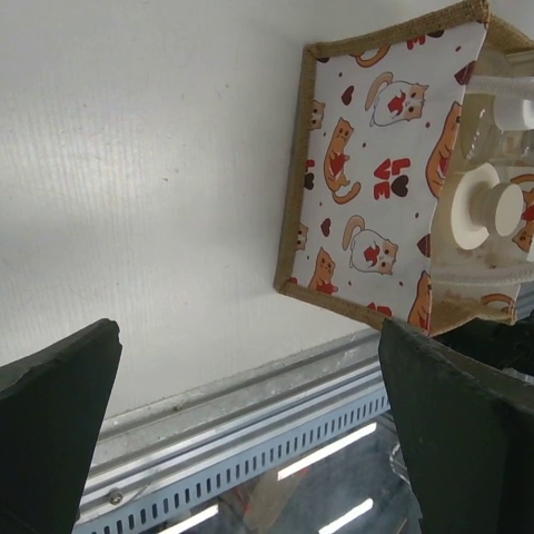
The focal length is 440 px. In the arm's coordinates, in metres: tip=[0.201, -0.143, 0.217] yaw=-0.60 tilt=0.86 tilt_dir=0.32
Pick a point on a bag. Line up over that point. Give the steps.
Bag: pixel (381, 94)
Going straight down, the gripper lands at: (94, 244)
Gap right in the image ≈ 0.187 m
Gap up in the image ≈ 0.105 m
Image right, in the arm's axes = (cos(yaw), sin(yaw)) = (cos(-0.60), sin(-0.60)) = (0.825, -0.565)
Image up, in the arm's axes = (-sin(yaw), cos(yaw)) = (0.565, 0.825)
Move = gap right × image right + gap up × image up = 0.187 × (0.825, -0.565) + 0.105 × (0.565, 0.825) = (0.214, -0.019) m
Target = tip + move = (0.201, -0.143) + (0.214, -0.019) = (0.415, -0.162) m
Length of the move = √(0.214² + (-0.019)²) = 0.215 m
Lined up before moving (within 0.02 m)? 0.215 ≥ 0.02, so no
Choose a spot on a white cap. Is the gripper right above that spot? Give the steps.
White cap: pixel (514, 114)
Going straight down, the gripper lands at: (94, 244)
Gap right in the image ≈ 0.208 m
Gap up in the image ≈ 0.084 m
Image right, in the arm's axes = (cos(yaw), sin(yaw)) = (cos(-0.60), sin(-0.60)) = (0.825, -0.565)
Image up, in the arm's axes = (-sin(yaw), cos(yaw)) = (0.565, 0.825)
Move = gap right × image right + gap up × image up = 0.208 × (0.825, -0.565) + 0.084 × (0.565, 0.825) = (0.219, -0.048) m
Target = tip + move = (0.201, -0.143) + (0.219, -0.048) = (0.420, -0.191) m
Length of the move = √(0.219² + (-0.048)²) = 0.224 m
Lined up (within 0.02 m)? 0.224 ≥ 0.02, so no
